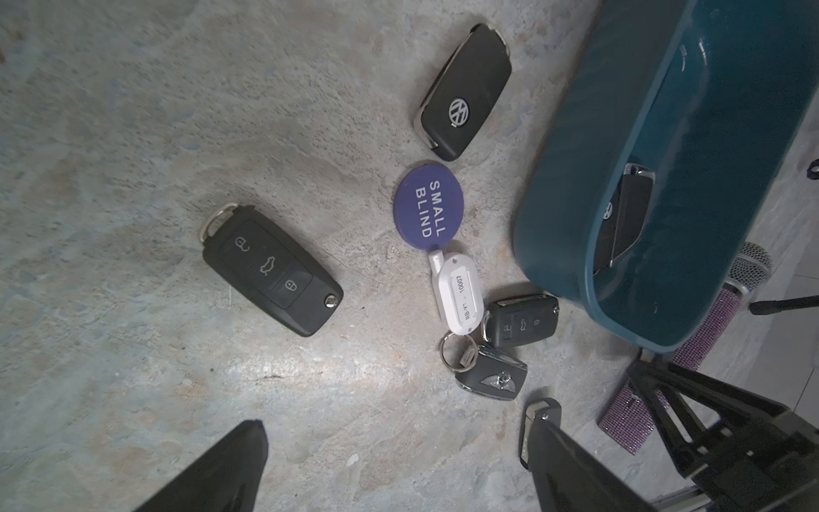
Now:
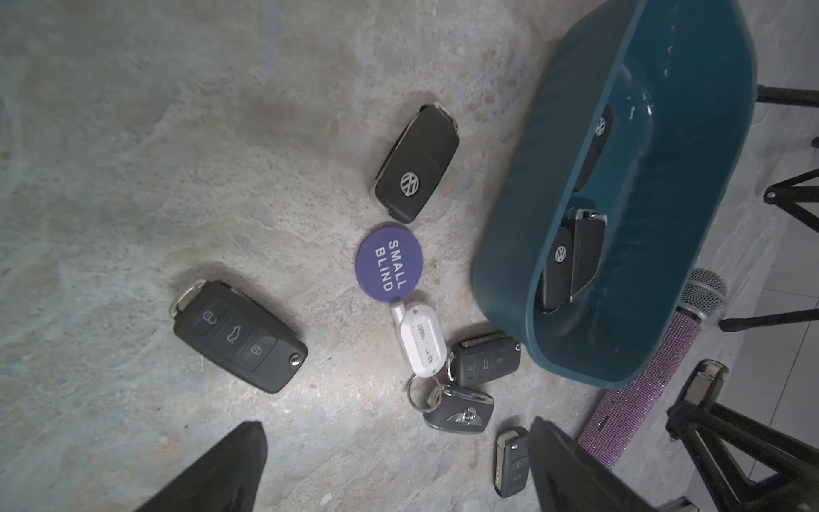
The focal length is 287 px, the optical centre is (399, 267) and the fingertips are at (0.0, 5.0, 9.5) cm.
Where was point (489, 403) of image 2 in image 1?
[522, 369]
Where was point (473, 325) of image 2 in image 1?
[509, 285]
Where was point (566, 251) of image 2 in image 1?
[612, 207]
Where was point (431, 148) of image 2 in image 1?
[483, 73]
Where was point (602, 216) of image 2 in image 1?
[650, 173]
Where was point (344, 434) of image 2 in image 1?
[373, 391]
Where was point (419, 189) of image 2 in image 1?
[467, 120]
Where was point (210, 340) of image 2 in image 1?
[242, 270]
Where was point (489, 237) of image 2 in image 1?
[532, 187]
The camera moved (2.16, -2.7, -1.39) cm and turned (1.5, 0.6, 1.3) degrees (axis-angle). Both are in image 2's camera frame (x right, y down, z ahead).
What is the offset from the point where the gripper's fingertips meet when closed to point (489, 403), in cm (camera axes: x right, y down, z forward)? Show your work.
Same point in image 1: (522, 369)
Lens distortion: small
Without the rotation = (522, 369) rotated by (-1.5, -0.6, -1.3) degrees = (522, 374)
Disparity in x = 522 - 489 = 33 px
Pixels from centre = 522 - 399 = 123 px
Depth = (focal length * move right - pixels from centre * move ahead) / disparity = (287 * 2.16 - 123 * (-1.39)) / 33 = (619.92 - (-170.97)) / 33 = 790.89 / 33 = 24.0 cm
Right of the camera ~ 7.6 cm
Down from the camera ~ 10.7 cm
Offset = (right, down, depth) - fingertips = (7.6, 10.7, 24.0) - (0.0, 5.0, 9.5) = (7.6, 5.7, 14.5) cm
Between the fingers? no
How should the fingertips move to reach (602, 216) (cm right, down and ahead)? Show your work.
Same point in image 1: (650, 173)
Lens distortion: small
Without the rotation = (650, 173) rotated by (-1.5, -0.6, -1.3) degrees = (641, 177)
Disparity in x = 641 - 602 = 39 px
Pixels from centre = 641 - 399 = 242 px
Depth = (focal length * move right - pixels from centre * move ahead) / disparity = (287 * 2.16 - 242 * (-1.39)) / 39 = (619.92 - (-336.38)) / 39 = 956.3 / 39 = 24.5 cm
Right of the camera ~ 17.4 cm
Down from the camera ~ -4.1 cm
Offset = (right, down, depth) - fingertips = (17.4, -4.1, 24.5) - (0.0, 5.0, 9.5) = (17.4, -9.1, 15.0) cm
Between the fingers? no
